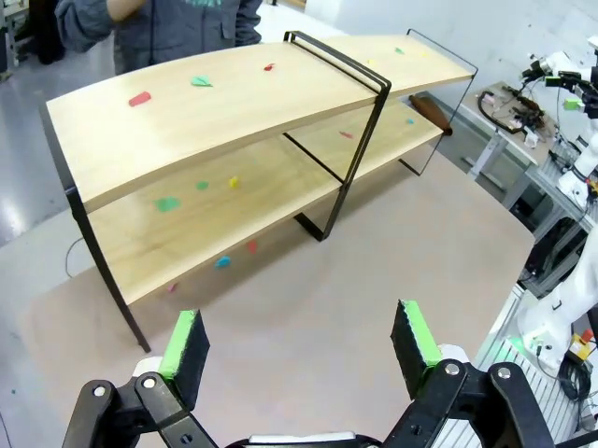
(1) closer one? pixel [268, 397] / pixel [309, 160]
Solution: Pixel [268, 397].
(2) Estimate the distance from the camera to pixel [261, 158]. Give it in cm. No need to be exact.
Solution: 58 cm.
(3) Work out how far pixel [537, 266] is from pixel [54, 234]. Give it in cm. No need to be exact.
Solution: 292 cm.
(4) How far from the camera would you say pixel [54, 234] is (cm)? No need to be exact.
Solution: 152 cm.
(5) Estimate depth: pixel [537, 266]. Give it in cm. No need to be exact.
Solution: 183 cm.
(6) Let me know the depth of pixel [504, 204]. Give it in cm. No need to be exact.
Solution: 178 cm.
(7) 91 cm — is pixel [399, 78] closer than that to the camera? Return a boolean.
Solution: True
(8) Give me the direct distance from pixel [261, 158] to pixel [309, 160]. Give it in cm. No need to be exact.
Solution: 9 cm.
